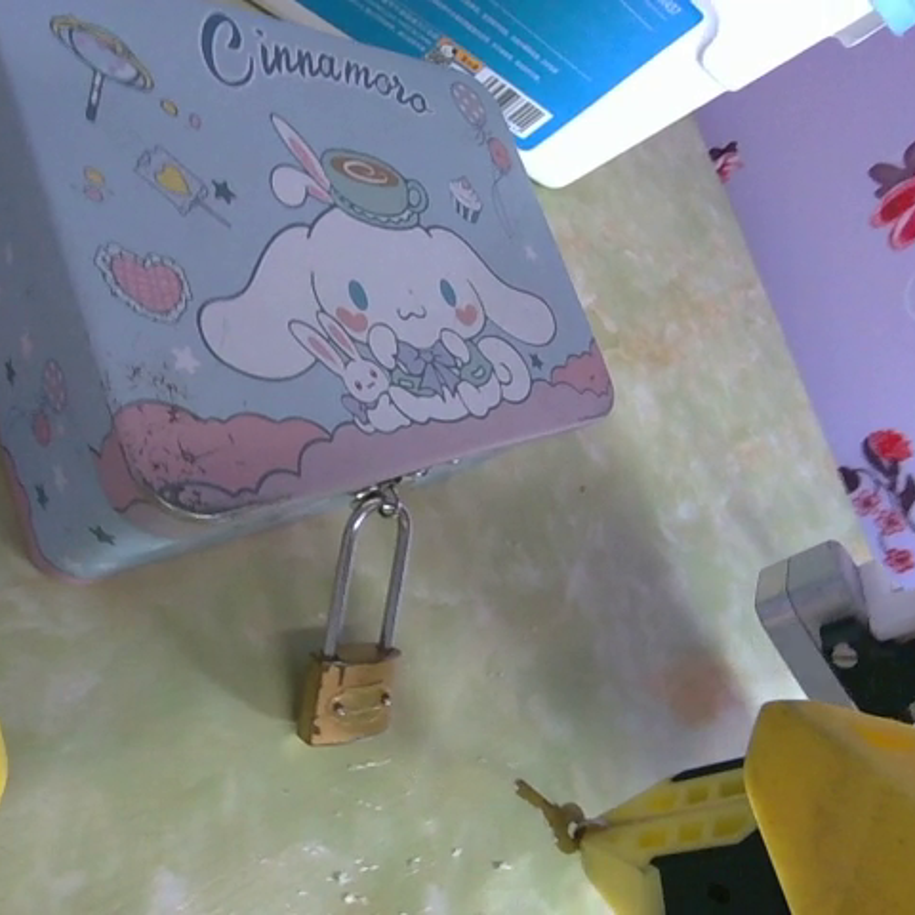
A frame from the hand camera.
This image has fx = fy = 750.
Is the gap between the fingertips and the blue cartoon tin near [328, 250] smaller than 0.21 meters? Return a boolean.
True
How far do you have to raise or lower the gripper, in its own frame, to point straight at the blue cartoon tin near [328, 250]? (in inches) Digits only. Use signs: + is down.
-1.0
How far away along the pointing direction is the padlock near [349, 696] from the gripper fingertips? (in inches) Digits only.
3.3
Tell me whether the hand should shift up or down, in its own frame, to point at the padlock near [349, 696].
down
